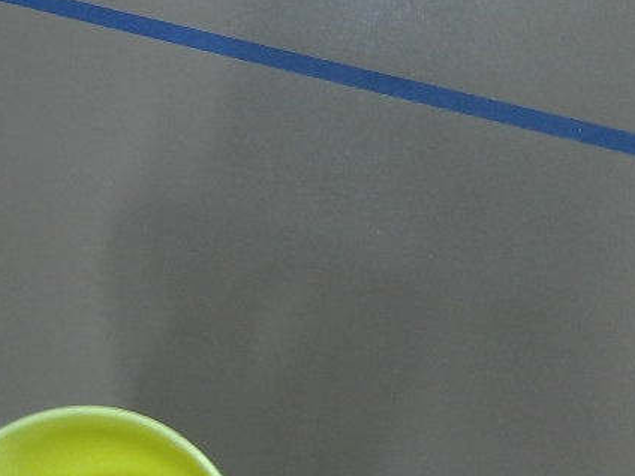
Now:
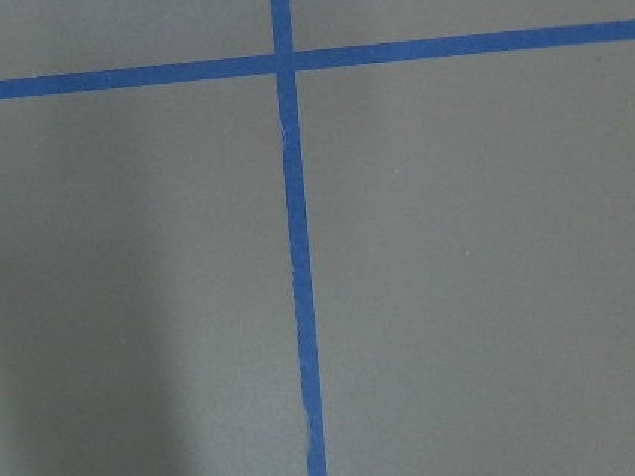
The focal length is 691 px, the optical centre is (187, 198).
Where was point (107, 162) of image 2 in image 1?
[544, 216]
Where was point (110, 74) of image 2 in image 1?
[577, 125]
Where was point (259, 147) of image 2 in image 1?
out of view
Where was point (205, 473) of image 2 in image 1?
out of view
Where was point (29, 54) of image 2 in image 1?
[493, 75]
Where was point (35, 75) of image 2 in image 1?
[493, 99]
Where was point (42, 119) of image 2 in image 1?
[486, 146]
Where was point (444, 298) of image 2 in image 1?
out of view
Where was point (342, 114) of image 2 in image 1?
out of view
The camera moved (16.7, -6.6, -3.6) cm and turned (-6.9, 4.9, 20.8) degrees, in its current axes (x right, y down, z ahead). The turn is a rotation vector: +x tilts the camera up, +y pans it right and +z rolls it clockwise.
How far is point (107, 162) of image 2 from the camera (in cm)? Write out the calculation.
Same point in image 1: (544, 216)
Lens distortion: small
Corrected for the turn = (544, 216) rotated by (6.9, -4.9, -20.8) degrees = (447, 20)
Parallax in x = 447 - 107 = 340 px
Pixels from centre = 447 - 187 = 260 px
Depth = (focal length × move right - pixels from centre × move ahead) / parallax = (691 × 16.7 - 260 × (-3.6)) / 340 = (11539.7 - (-936)) / 340 = 12475.7 / 340 = 36.7 cm
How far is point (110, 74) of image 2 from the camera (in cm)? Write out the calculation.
Same point in image 1: (577, 125)
Lens distortion: small
Corrected for the turn = (577, 125) rotated by (6.9, -4.9, -20.8) degrees = (450, -77)
Parallax in x = 450 - 110 = 340 px
Pixels from centre = 450 - 187 = 263 px
Depth = (focal length × move right - pixels from centre × move ahead) / parallax = (691 × 16.7 - 263 × (-3.6)) / 340 = (11539.7 - (-946.8)) / 340 = 12486.5 / 340 = 36.7 cm
